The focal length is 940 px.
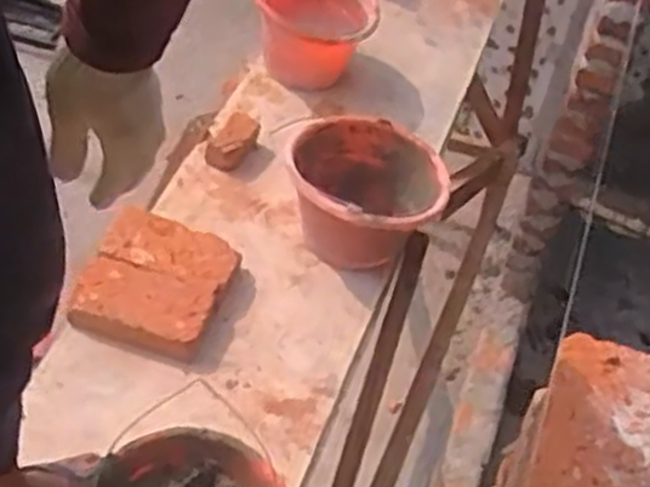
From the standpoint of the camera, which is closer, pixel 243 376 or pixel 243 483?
pixel 243 483

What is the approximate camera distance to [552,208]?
259.8cm

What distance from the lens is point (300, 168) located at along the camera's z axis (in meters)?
1.427

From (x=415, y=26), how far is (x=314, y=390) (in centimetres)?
94.5

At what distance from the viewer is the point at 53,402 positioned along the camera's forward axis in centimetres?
126.9

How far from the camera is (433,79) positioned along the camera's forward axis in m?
1.911

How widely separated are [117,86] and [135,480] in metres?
0.564

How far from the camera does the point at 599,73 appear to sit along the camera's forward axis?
221.1 centimetres

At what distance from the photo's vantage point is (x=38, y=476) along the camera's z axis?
110.5cm

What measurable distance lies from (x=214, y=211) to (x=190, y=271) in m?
0.188

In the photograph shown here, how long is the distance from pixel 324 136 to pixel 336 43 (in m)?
0.318

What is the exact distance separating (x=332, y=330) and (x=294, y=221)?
0.219 meters

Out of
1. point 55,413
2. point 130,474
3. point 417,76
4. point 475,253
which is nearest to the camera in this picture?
point 130,474

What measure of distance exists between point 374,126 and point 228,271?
1.121 ft

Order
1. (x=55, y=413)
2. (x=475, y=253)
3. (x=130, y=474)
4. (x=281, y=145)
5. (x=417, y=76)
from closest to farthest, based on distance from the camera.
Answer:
1. (x=130, y=474)
2. (x=55, y=413)
3. (x=281, y=145)
4. (x=417, y=76)
5. (x=475, y=253)

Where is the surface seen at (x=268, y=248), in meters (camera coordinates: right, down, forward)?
(-0.092, 0.009, 1.515)

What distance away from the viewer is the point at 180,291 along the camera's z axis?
1350mm

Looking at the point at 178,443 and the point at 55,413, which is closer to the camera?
the point at 178,443

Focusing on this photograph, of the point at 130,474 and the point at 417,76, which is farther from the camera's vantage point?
the point at 417,76

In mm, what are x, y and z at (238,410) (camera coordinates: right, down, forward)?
(-122, 233, 1308)

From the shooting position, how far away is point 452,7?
2.059 metres

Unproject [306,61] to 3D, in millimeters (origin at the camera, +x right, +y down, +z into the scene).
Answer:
(-36, -343, 1765)

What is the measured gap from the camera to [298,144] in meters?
1.462
